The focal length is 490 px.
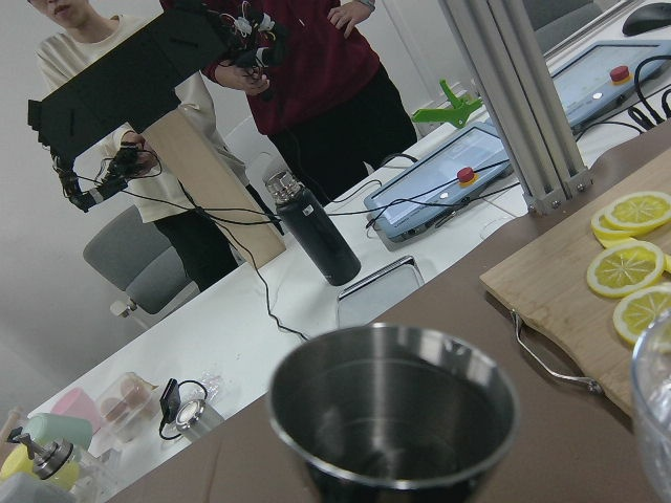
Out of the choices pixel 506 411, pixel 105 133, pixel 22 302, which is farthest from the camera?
pixel 22 302

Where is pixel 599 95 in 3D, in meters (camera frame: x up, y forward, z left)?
(0.274, 0.842, -0.455)

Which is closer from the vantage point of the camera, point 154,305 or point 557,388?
point 557,388

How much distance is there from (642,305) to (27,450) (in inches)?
27.86

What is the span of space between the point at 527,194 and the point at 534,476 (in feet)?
1.03

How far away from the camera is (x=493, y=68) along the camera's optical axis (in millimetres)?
464

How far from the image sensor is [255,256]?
3.756ft

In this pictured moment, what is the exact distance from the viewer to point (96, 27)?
143.8 cm

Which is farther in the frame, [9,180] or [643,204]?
[9,180]

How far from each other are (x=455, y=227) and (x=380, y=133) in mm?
728

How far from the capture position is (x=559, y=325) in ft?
1.31

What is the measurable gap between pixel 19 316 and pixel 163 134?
72.15 inches

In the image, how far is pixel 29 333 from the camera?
92.95 inches

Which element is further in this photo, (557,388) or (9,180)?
(9,180)

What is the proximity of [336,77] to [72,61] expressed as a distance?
794mm

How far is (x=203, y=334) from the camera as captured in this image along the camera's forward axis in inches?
41.44

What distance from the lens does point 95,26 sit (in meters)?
1.44

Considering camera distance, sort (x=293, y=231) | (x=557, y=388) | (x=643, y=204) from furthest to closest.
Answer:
(x=293, y=231) → (x=643, y=204) → (x=557, y=388)

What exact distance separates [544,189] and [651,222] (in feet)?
0.43

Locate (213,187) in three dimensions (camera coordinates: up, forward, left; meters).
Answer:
(0.147, 1.067, 0.268)

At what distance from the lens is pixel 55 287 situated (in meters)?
2.32

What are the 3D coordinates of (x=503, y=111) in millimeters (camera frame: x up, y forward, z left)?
(141, 483, -166)

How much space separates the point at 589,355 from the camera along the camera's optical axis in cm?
36.2
